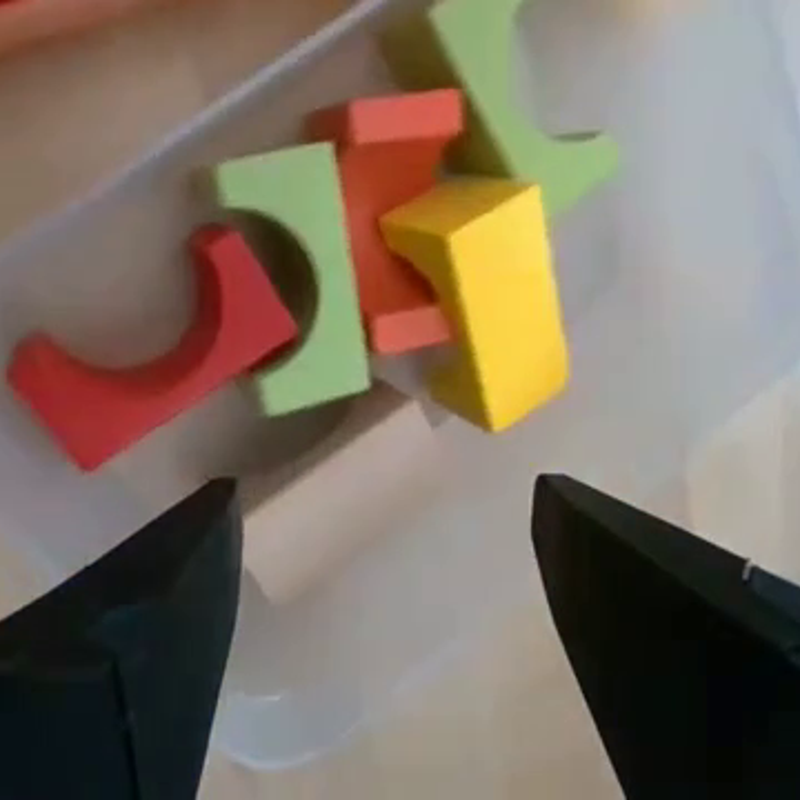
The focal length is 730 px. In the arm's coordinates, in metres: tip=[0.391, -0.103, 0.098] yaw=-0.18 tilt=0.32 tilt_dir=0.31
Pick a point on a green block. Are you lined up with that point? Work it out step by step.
Green block: at (278, 185)
Spot straight below the gripper: (275, 416)
Error right in the picture ≈ 0.000 m
Error up in the picture ≈ 0.056 m
Picture right, in the arm's axes = (cos(yaw), sin(yaw)) = (cos(-0.18), sin(-0.18)) = (0.984, -0.179)
Picture up, in the arm's axes = (-sin(yaw), cos(yaw)) = (0.179, 0.984)
Move = error right × picture right + error up × picture up = 0.000 × (0.984, -0.179) + 0.056 × (0.179, 0.984) = (0.010, 0.055) m
Target = tip + move = (0.391, -0.103) + (0.010, 0.055) = (0.401, -0.048) m
Length of the move = √(0.010² + 0.055²) = 0.056 m
Lined up (within 0.02 m)? 0.056 ≥ 0.02, so no
